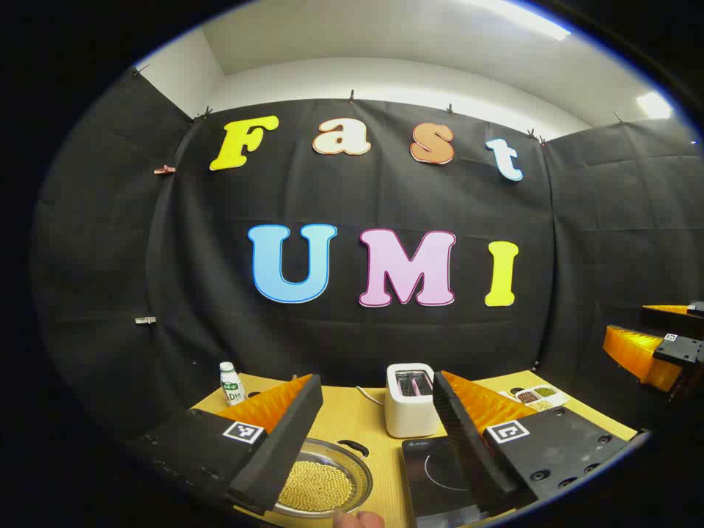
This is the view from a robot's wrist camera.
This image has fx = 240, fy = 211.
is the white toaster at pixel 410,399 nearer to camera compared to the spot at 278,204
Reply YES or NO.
YES
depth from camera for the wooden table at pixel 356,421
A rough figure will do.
Roughly 502mm from the viewpoint.
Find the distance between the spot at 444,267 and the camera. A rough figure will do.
Looks like 802mm.
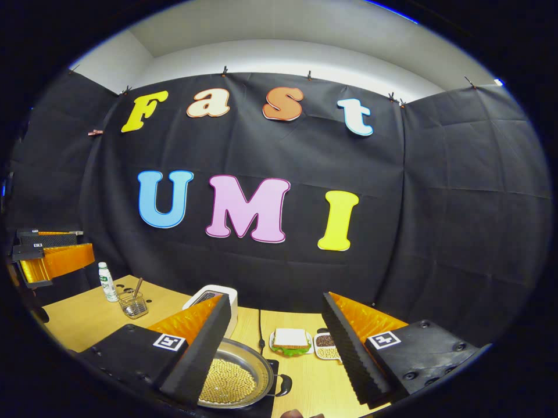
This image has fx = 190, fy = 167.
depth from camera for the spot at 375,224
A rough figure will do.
Roughly 920mm from the viewpoint.
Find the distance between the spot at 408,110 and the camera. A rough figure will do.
Looks like 918mm.
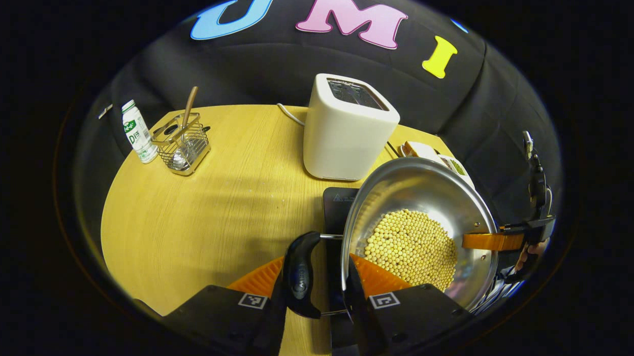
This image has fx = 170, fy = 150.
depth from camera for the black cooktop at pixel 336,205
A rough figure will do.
Roughly 214mm from the viewpoint.
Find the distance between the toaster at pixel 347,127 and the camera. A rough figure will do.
Looks like 198mm.
